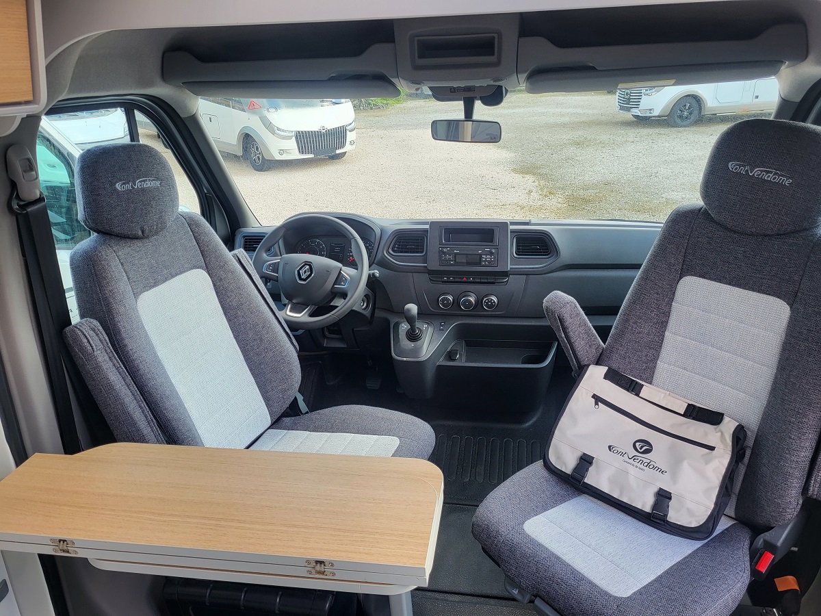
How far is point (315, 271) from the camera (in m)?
1.93
